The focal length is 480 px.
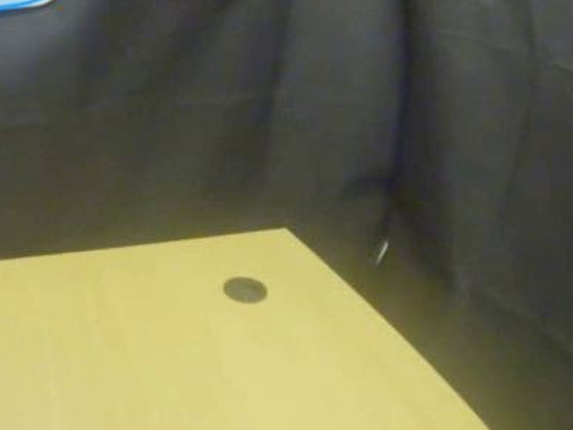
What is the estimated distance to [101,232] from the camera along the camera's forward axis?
64.3 cm

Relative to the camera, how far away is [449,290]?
72.2 centimetres

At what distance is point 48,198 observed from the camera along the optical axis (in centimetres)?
58.9

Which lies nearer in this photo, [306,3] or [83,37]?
[83,37]

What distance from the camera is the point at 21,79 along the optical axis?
0.521 meters

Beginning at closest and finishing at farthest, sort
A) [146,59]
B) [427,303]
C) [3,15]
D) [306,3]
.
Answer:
[3,15] → [146,59] → [306,3] → [427,303]

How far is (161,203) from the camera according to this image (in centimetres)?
67.5

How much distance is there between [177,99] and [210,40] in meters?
0.114

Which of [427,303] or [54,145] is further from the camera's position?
[427,303]

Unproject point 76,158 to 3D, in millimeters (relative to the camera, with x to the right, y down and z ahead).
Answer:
(-281, -92, 592)

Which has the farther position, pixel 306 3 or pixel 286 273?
pixel 306 3

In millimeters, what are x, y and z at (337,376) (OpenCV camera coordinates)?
(61, 168, 432)

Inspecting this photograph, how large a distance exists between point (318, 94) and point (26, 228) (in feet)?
1.655

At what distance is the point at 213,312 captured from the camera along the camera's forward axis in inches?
19.50

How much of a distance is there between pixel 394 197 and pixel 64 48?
60.2 cm

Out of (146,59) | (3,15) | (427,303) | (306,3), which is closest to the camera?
(3,15)

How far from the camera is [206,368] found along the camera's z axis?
410mm

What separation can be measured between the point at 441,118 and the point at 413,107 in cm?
6.7

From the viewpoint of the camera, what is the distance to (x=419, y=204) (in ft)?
2.550

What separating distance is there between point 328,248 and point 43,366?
581mm

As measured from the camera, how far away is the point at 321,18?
694 millimetres

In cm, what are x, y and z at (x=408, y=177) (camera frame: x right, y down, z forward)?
(21.8, -7.3, 79.3)

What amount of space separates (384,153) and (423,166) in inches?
3.29
